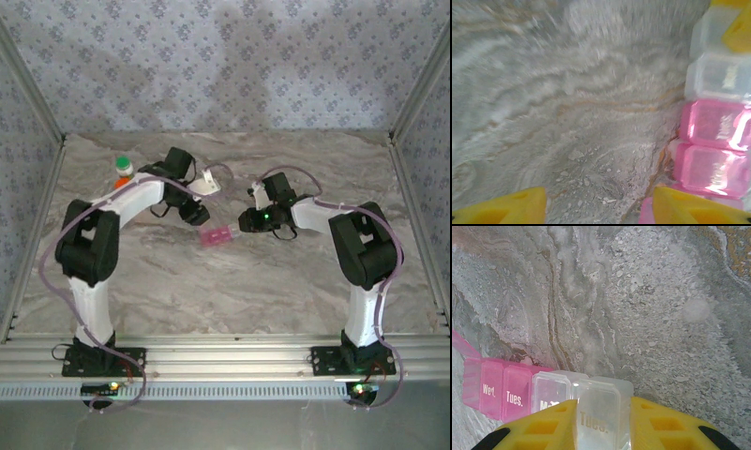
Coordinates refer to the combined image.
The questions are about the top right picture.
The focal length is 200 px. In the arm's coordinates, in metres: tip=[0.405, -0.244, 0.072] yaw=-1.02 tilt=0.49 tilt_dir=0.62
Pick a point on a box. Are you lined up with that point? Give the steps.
Box: pixel (717, 127)
Going straight down, the gripper lands at: (601, 175)
Offset right in the image ≈ 0.071 m
Offset up in the image ≈ 0.034 m
Image right, in the arm's axes = (cos(yaw), sin(yaw)) = (cos(-1.02), sin(-1.02)) = (0.523, -0.852)
Image up, in the arm's axes = (-sin(yaw), cos(yaw)) = (0.852, 0.523)
Move = offset right · image right + offset up · image up = 0.071 · (0.523, -0.852) + 0.034 · (0.852, 0.523) = (0.066, -0.043) m
Target = tip + move = (0.405, -0.244) + (0.066, -0.043) = (0.471, -0.287) m
Length of the move = √(0.066² + (-0.043)²) = 0.079 m
Lined up (within 0.02 m)? 0.079 ≥ 0.02, so no
